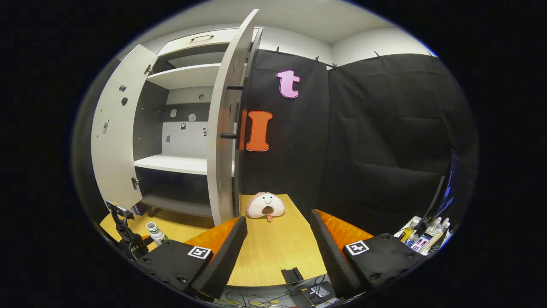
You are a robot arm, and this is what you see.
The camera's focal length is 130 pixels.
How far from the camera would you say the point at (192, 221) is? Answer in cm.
47.0

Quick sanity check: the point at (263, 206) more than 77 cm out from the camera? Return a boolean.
False

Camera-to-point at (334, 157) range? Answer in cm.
83.5

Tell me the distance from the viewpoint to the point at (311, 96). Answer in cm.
77.7

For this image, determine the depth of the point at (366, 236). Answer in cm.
6.6

